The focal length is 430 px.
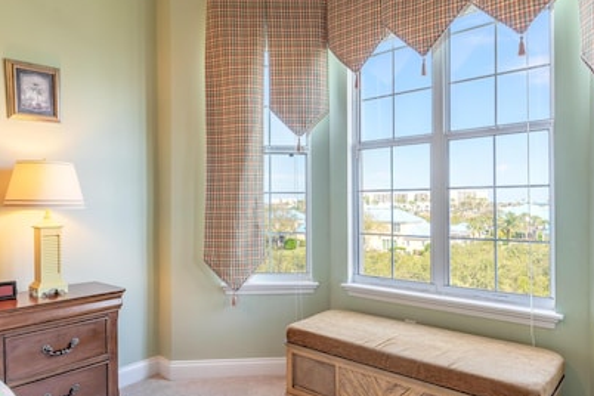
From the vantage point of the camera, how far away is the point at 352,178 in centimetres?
311

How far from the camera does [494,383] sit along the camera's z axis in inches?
71.4

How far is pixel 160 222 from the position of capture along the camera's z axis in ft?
10.5

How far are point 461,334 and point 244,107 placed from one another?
1998 millimetres

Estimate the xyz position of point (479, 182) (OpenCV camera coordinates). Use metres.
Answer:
(1.08, -0.09, 2.53)

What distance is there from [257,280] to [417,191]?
4.30 ft

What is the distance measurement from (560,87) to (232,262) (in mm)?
2223

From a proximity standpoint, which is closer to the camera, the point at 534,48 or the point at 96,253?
the point at 534,48

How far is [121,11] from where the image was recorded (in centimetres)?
302

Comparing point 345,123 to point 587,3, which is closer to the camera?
point 587,3

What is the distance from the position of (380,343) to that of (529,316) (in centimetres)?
80

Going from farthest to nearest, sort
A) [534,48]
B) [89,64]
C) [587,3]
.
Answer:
[89,64], [534,48], [587,3]

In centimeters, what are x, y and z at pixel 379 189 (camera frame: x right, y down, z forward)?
(58, -6, 301)

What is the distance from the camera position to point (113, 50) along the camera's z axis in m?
2.98

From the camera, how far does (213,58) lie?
121 inches

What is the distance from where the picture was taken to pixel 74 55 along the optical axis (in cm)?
279

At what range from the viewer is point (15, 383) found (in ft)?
6.92

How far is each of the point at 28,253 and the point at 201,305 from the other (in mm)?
1137

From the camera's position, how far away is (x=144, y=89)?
315cm

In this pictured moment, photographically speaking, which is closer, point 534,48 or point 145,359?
point 534,48

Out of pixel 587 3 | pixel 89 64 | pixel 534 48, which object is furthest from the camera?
pixel 89 64

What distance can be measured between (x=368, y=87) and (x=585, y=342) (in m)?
2.01

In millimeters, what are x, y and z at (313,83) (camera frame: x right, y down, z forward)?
(123, -805, 3043)
